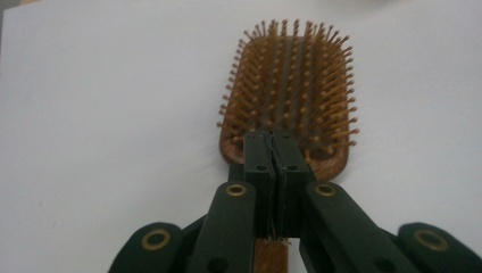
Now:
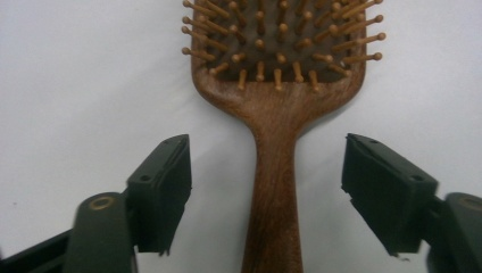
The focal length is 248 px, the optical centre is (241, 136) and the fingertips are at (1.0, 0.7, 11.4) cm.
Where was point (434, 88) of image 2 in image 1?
[407, 178]
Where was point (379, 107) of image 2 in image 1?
[362, 187]
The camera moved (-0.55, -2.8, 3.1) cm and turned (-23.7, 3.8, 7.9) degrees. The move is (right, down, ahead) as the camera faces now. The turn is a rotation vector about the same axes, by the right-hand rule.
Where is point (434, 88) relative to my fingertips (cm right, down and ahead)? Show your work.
In image 1: (407, 178)
Lens distortion: small
With the camera's turn undone = (407, 178) rotated by (23.7, -3.8, -7.9) degrees = (386, 52)
Disparity in x = 386 - 434 = -48 px
Pixels from centre = 386 - 241 = 145 px
Depth = (focal length · move right - pixels from centre · move ahead) / disparity = (248 · (-0.55) - 145 · 3.1) / (-48) = (-136.4 - 449.5) / (-48) = -585.9 / (-48) = 12.2 cm
Right of the camera = (x - centre x) · depth / focal length = (434 - 241) · 12.2 / 248 = 9.5 cm
Down from the camera = (y - centre y) · depth / focal length = (88 - 136) · 12.2 / 248 = -2.4 cm
Offset = (right, down, depth) - fingertips = (9.5, -2.4, 12.2) - (1.0, 0.7, 11.4) = (8.5, -3.1, 0.8) cm
Between the fingers? no
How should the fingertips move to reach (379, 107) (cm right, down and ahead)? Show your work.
In image 1: (362, 187)
Lens distortion: small
With the camera's turn undone = (362, 187) rotated by (23.7, -3.8, -7.9) degrees = (342, 67)
Disparity in y = 67 - 107 = -40 px
Pixels from centre = 67 - 136 = -69 px
Depth = (focal length · move down - pixels from centre · move ahead) / disparity = (248 · (-2.8) - (-69) · 3.1) / (-40) = (-694.4 - (-213.9)) / (-40) = -480.5 / (-40) = 12.0 cm
Right of the camera = (x - centre x) · depth / focal length = (379 - 241) · 12.0 / 248 = 6.7 cm
Down from the camera = (y - centre y) · depth / focal length = (107 - 136) · 12.0 / 248 = -1.4 cm
Offset = (right, down, depth) - fingertips = (6.7, -1.4, 12.0) - (1.0, 0.7, 11.4) = (5.7, -2.1, 0.6) cm
Between the fingers? no
